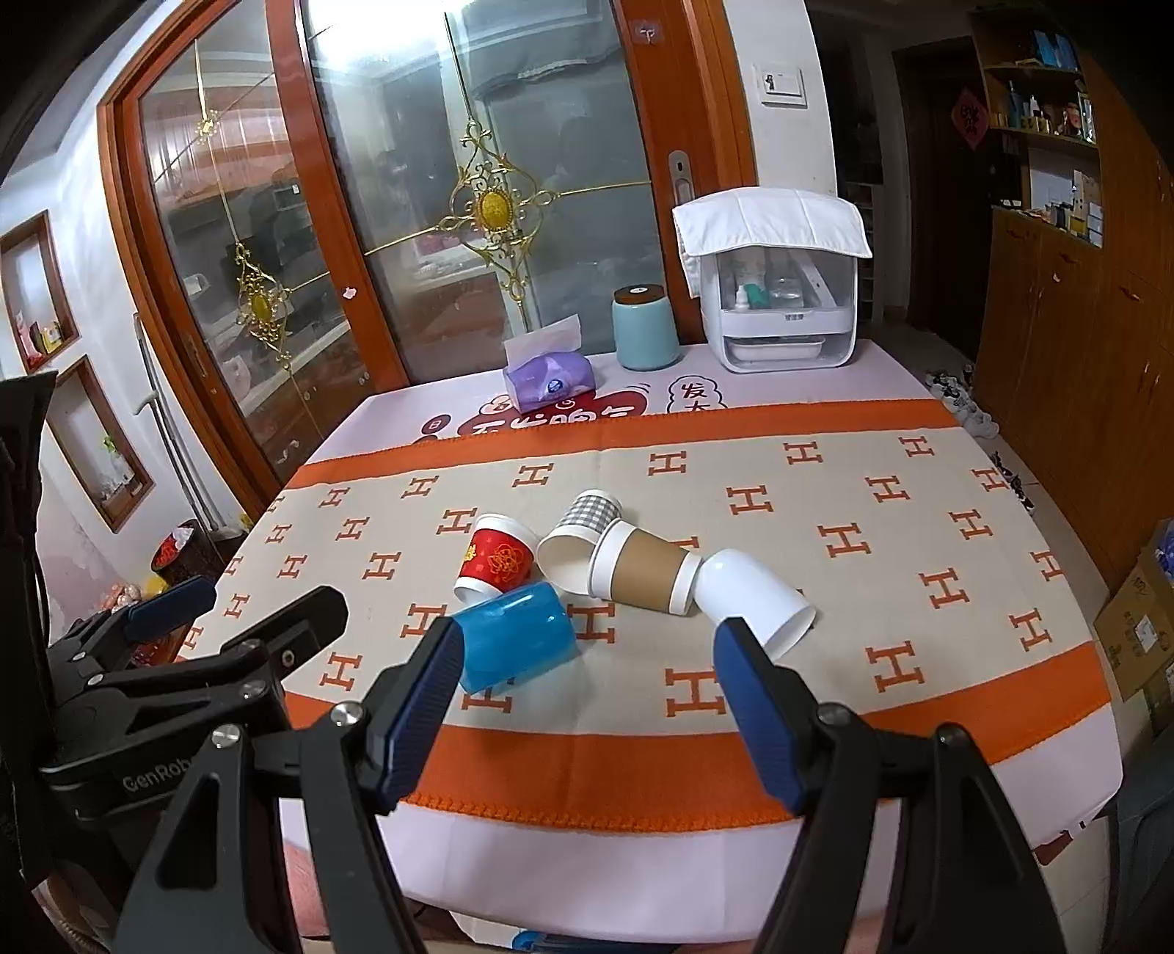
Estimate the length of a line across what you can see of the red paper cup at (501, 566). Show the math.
True size ~ 6.0 cm
Edge pixels: (465, 554), (528, 575)
Size in pixels = sqrt((528 - 465)**2 + (575 - 554)**2) = 66 px
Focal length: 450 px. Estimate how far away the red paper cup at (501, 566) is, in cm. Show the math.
Depth = focal length * true size / size in pixels = 450 * 6.0 / 66 = 40.9 cm
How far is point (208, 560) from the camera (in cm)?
116.2
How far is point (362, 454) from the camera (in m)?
0.71
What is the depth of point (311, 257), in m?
0.80
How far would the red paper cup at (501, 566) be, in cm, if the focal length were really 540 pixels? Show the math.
Depth = focal length * true size / size in pixels = 540 * 6.0 / 66 = 49.1 cm
